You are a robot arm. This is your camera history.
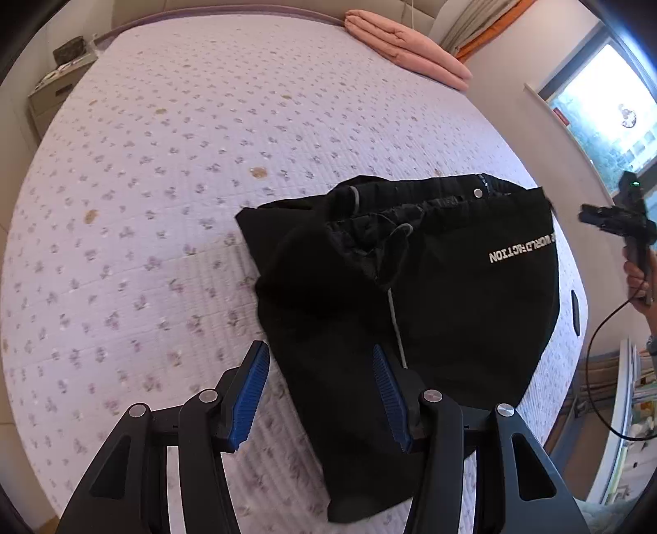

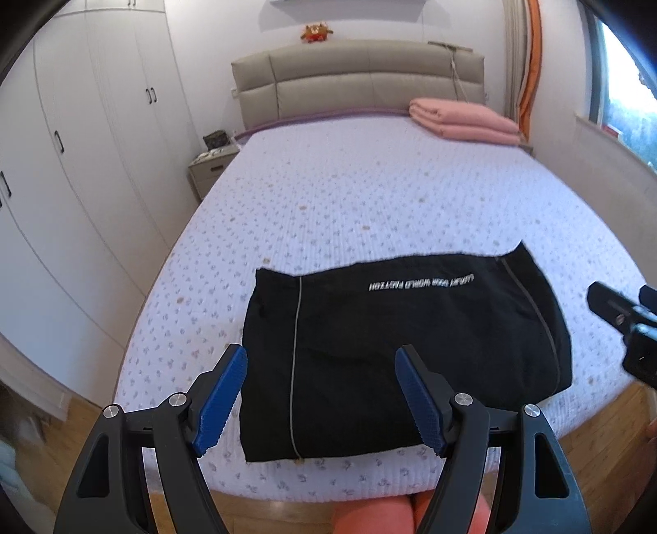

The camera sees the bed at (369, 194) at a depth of 688 millimeters.
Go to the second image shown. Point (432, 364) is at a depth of 289 millimeters.
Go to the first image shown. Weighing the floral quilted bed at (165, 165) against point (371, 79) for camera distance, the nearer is the floral quilted bed at (165, 165).
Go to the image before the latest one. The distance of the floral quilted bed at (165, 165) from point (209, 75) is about 257 millimeters.
